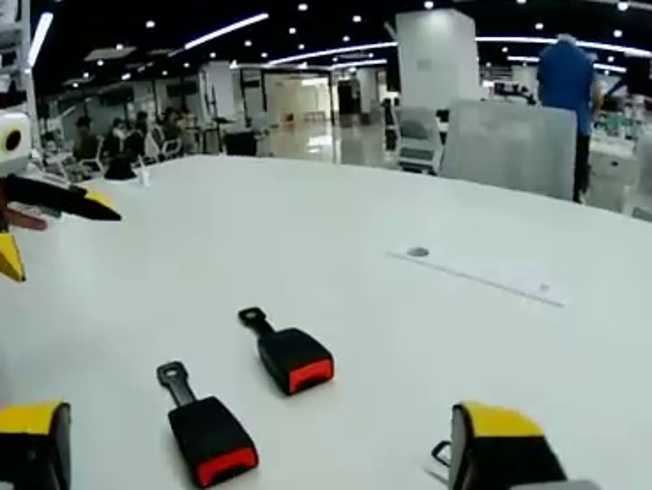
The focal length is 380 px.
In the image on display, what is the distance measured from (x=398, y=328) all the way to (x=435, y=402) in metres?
0.117

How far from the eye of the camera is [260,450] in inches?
9.85

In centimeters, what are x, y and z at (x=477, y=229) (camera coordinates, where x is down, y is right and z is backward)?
(-3.1, 30.3, -69.9)

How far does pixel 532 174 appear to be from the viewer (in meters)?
0.979

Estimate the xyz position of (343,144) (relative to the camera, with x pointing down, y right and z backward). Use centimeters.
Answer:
(-135.8, 27.0, -497.0)

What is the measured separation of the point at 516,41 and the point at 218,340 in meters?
6.779

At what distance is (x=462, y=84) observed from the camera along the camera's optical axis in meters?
4.493

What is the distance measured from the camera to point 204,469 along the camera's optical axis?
0.674 ft

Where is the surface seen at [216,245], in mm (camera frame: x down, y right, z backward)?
(0, -196, -652)

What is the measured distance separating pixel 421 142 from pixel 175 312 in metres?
2.756

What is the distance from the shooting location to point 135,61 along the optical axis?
484.0cm

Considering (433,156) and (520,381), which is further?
(433,156)

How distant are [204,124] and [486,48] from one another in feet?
16.526

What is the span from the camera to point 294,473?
9.12 inches

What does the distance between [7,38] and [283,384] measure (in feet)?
8.805

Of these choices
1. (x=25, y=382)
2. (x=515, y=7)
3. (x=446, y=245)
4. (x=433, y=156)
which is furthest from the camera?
(x=515, y=7)

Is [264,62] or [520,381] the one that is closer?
[520,381]

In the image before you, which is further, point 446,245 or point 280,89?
point 280,89

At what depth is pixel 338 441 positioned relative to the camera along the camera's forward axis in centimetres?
26.1

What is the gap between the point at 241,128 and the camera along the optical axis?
5.338 meters

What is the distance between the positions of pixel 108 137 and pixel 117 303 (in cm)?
533.2

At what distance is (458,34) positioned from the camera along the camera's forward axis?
4269 millimetres

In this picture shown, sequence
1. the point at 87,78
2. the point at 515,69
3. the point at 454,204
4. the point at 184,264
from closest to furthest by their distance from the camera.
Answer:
the point at 184,264 → the point at 454,204 → the point at 87,78 → the point at 515,69
